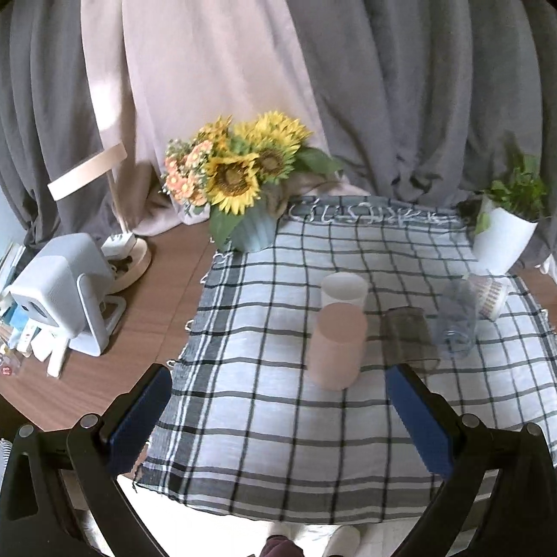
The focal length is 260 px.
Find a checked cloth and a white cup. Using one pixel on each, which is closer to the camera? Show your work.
Checked cloth: pixel (247, 439), depth ≈ 28.8 cm
White cup: pixel (340, 287), depth ≈ 37.1 cm
Compare the depths: 28.8 < 37.1
Closer: checked cloth
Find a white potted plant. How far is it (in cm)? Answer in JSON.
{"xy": [500, 248], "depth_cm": 39.7}
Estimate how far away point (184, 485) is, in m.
0.243
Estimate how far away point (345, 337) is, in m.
0.264
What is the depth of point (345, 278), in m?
0.383
